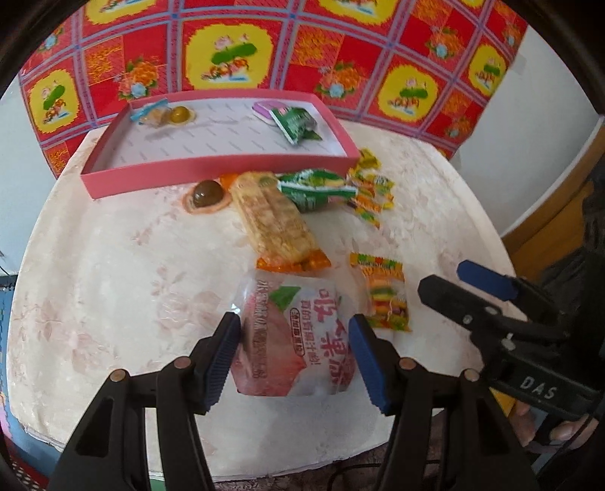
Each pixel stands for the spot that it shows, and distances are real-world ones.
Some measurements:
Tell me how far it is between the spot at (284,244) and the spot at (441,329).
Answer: It's about 15.8 centimeters.
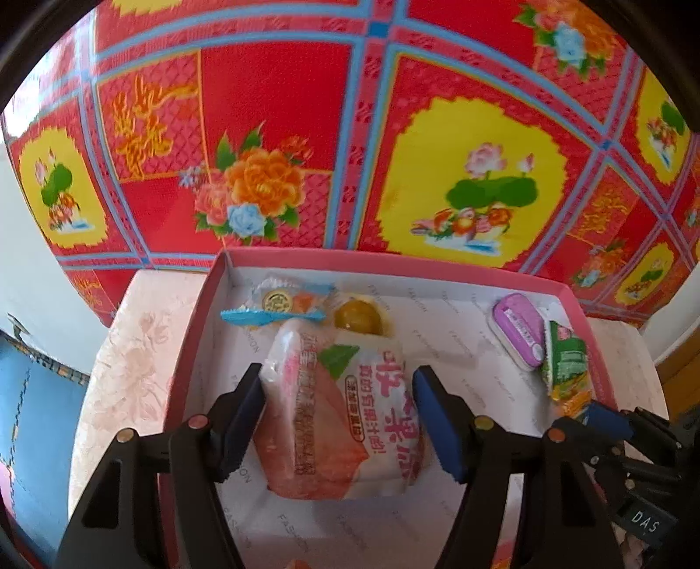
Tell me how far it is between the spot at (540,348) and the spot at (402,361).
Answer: It's about 11.6 centimeters.
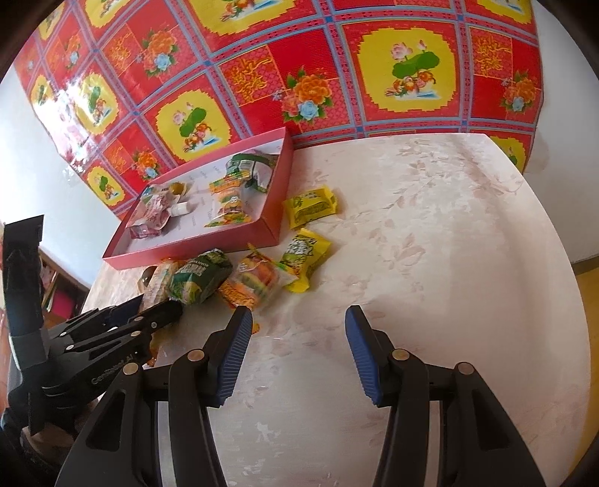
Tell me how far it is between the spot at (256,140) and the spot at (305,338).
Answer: It's about 25.8 centimeters.
